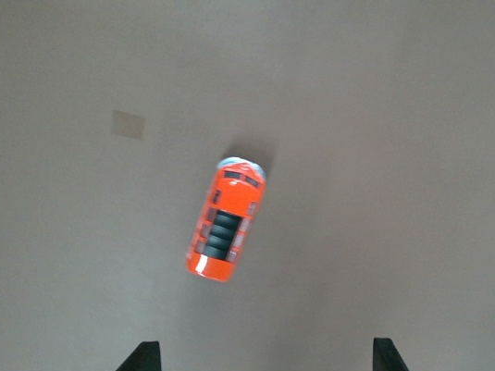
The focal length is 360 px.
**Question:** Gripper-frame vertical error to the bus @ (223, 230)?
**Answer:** Up by 0.028 m.

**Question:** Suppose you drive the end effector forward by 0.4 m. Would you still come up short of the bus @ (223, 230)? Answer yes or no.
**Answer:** No.

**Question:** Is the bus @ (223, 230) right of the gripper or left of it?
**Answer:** Left.

